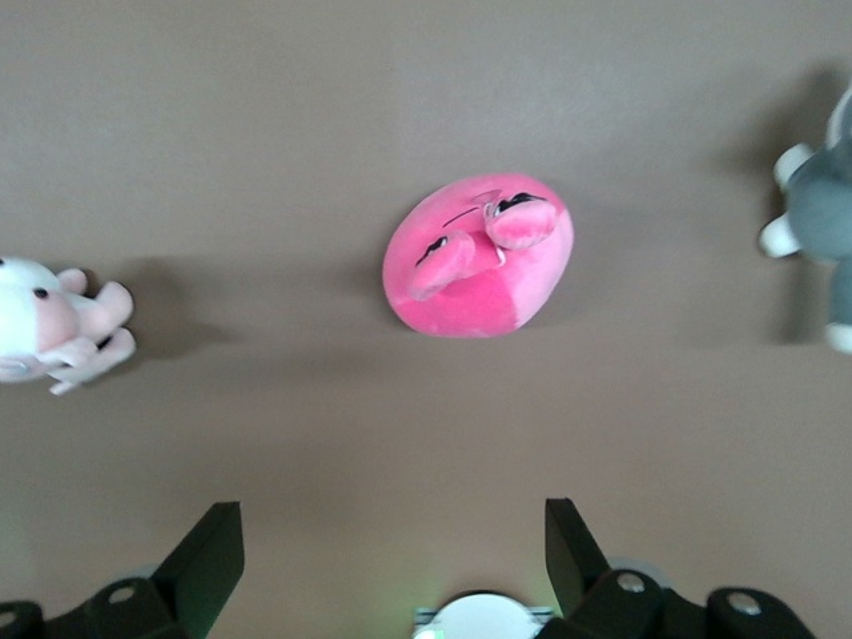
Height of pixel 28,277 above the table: 124 mm
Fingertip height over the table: 427 mm
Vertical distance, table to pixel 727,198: 0 mm
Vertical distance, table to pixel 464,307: 135 mm
